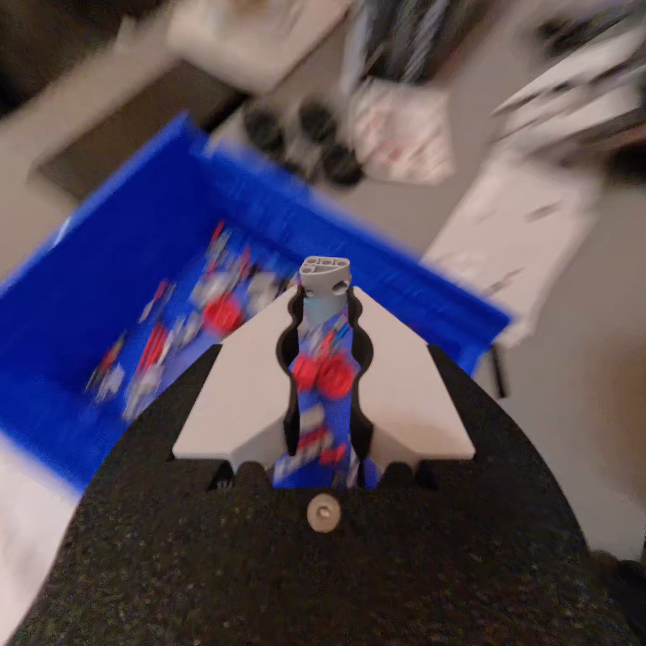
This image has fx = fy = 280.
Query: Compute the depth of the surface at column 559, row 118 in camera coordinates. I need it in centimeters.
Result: 29.8 cm
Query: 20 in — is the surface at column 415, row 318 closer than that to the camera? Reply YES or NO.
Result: YES
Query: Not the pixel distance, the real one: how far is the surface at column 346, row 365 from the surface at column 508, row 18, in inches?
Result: 23.6 in
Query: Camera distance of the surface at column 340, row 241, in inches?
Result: 8.4 in
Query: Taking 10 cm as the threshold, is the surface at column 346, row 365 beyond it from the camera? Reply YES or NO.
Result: YES
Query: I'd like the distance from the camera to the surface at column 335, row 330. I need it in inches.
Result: 10.7 in
